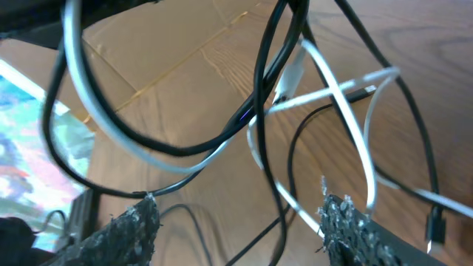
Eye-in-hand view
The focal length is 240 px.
offset from gripper axis to the plug located at [436, 227]:
right: 6.7 in, down: 3.4 in
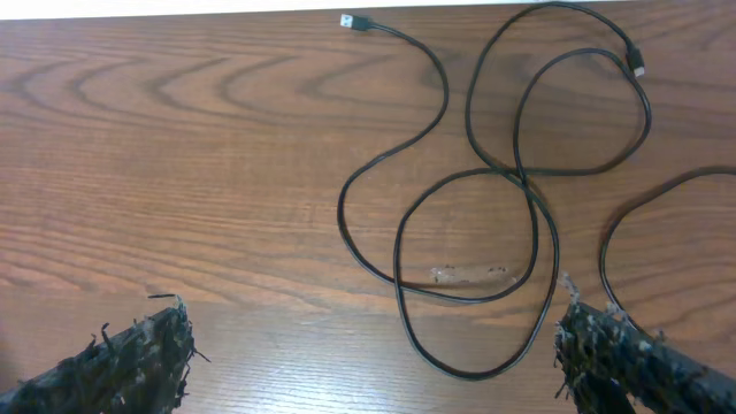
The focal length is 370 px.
offset from gripper axis to the small plug located at [635, 59]:
right: 10.9 in, up: 2.0 in
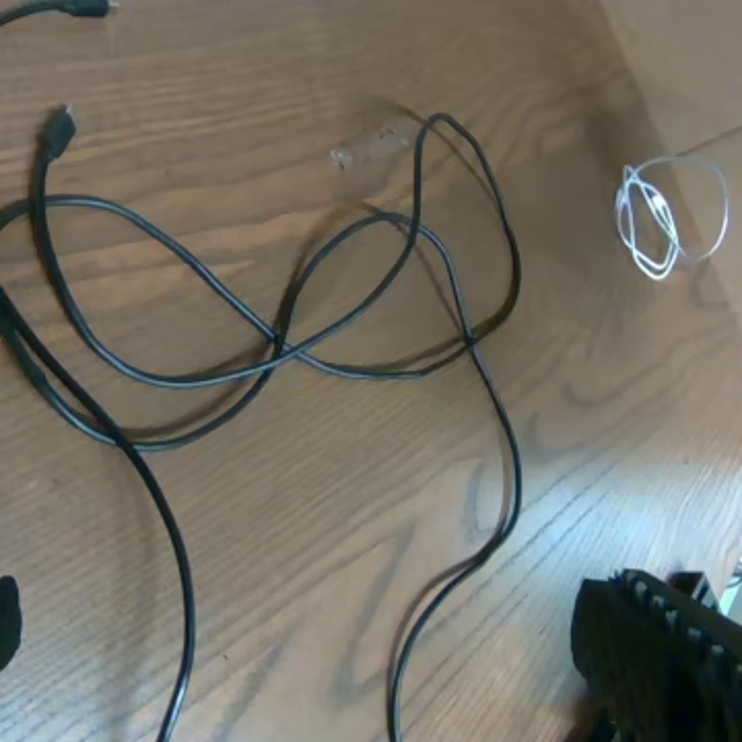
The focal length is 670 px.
offset from gripper axis to the small plug located at [60, 126]:
left: 4.6 in, up: 1.5 in
